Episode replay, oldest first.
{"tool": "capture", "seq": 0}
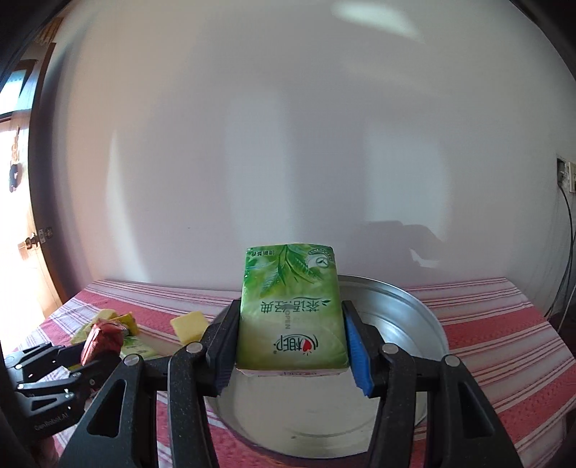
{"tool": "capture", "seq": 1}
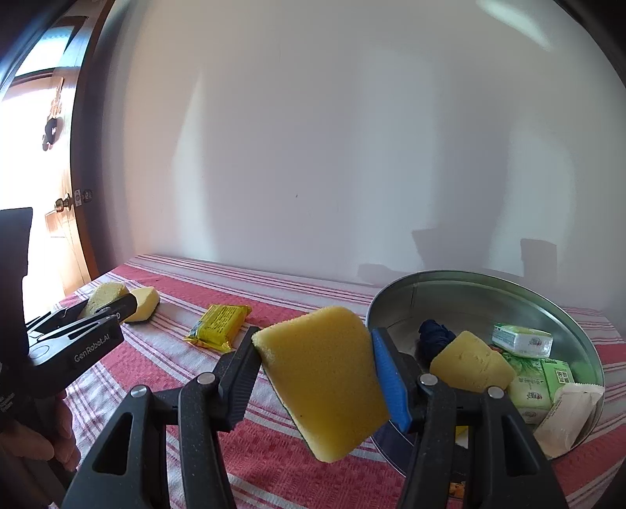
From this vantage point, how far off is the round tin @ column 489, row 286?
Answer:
0.254 m.
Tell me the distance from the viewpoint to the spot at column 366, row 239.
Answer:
0.362 m.
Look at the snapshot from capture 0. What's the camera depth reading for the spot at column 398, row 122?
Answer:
0.274 m.
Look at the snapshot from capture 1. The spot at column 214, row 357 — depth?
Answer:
0.228 m.
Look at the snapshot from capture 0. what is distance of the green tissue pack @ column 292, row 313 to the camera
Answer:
0.100 m.
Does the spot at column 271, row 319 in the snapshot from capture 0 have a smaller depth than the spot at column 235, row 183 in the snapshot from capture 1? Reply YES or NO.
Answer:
YES.
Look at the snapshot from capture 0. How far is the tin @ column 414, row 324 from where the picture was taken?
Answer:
0.218 m.
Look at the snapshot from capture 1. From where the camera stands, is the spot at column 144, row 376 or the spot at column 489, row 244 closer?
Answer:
The spot at column 144, row 376.
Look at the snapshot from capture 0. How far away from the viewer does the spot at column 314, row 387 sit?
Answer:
0.205 m.
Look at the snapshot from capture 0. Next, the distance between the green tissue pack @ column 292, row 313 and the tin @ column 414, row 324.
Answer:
0.195 m.
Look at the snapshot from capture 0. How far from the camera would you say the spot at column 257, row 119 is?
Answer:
0.313 m.
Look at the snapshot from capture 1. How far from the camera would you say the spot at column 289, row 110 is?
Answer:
0.315 m.
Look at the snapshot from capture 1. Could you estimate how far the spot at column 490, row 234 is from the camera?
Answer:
0.291 m.
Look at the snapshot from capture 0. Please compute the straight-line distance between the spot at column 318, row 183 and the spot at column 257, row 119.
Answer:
0.145 m.
